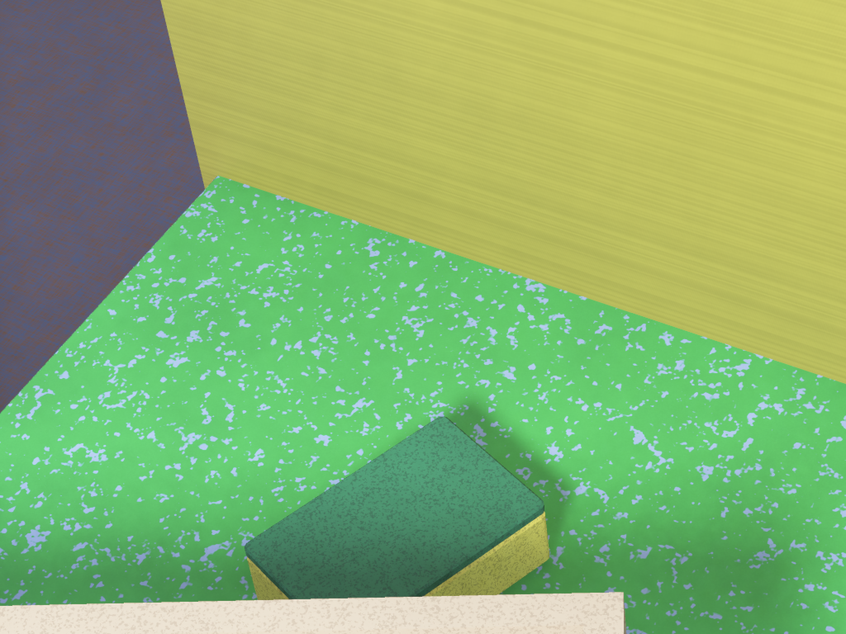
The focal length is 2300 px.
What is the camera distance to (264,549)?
1008 mm

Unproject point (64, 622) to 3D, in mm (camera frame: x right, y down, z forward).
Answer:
(-128, 109, 820)

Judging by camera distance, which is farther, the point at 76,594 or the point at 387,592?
the point at 76,594

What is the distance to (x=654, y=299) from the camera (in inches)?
44.30

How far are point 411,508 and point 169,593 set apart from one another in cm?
12.2

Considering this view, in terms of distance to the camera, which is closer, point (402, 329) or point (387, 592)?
point (387, 592)

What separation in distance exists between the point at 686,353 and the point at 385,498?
0.607 ft

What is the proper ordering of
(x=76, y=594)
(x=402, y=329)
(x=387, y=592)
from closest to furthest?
(x=387, y=592) < (x=76, y=594) < (x=402, y=329)

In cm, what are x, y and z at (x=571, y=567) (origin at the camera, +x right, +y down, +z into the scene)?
(6.7, 11.3, 103.3)

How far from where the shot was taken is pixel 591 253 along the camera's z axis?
1127 mm

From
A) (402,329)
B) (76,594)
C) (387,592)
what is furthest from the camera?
(402,329)

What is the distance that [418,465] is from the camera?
1.033 m

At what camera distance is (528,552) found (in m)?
1.021

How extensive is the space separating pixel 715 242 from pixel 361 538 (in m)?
0.221

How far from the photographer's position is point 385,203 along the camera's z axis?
3.896 feet

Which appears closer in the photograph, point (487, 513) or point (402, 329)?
point (487, 513)

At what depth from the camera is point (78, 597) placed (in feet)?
3.449

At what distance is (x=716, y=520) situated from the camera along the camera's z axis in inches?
41.06

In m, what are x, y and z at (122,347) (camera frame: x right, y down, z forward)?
(-0.152, 0.016, 1.163)

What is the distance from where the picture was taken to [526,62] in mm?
1060

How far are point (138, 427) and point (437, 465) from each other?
0.565ft

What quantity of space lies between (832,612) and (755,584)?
0.120ft

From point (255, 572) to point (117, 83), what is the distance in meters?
1.482
